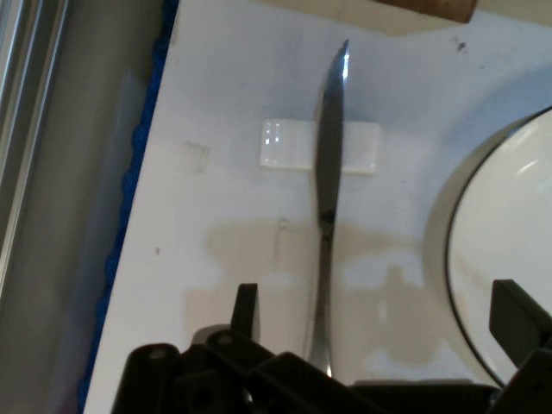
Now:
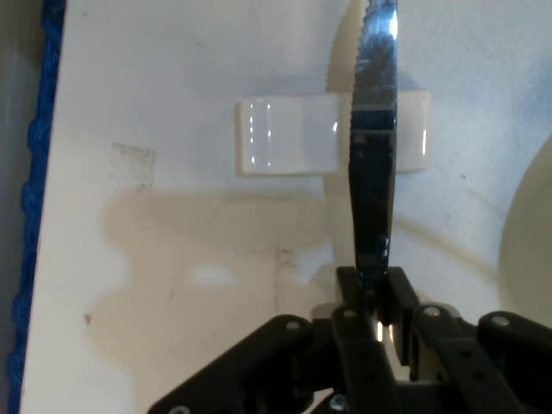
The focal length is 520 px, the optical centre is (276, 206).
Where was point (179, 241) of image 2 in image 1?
[218, 207]
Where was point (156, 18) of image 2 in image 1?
[218, 66]
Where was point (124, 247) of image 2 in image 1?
[184, 208]
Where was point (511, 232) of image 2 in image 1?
[432, 221]
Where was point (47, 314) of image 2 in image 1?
[133, 246]
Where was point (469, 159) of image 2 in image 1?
[407, 170]
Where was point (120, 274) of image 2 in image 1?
[180, 225]
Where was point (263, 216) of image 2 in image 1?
[272, 196]
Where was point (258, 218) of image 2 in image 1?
[268, 197]
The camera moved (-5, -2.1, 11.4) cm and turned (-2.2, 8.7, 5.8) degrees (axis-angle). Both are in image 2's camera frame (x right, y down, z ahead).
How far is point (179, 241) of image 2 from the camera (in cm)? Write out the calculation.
Match in image 1: (218, 207)
Lens distortion: small
Corrected for the turn = (218, 207) rotated by (2.2, -8.7, -5.8) degrees = (136, 197)
Shift in y = 197 − 241 = -44 px
Pixels from centre = 197 − 206 = -9 px
Depth = (focal length × move down − pixels from centre × move ahead) / shift = (520 × (-2.1) − (-9) × 11.4) / (-44) = (-1092 − (-102.6)) / (-44) = -989.4 / (-44) = 22.5 cm
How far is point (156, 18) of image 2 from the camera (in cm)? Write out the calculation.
Match in image 1: (218, 66)
Lens distortion: small
Corrected for the turn = (218, 66) rotated by (2.2, -8.7, -5.8) degrees = (119, 51)
Shift in x = 119 − 156 = -37 px
Pixels from centre = 119 − 276 = -157 px
Depth = (focal length × move right − pixels from centre × move ahead) / shift = (520 × (-5) − (-157) × 11.4) / (-37) = (-2600 − (-1789.8)) / (-37) = -810.2 / (-37) = 21.9 cm
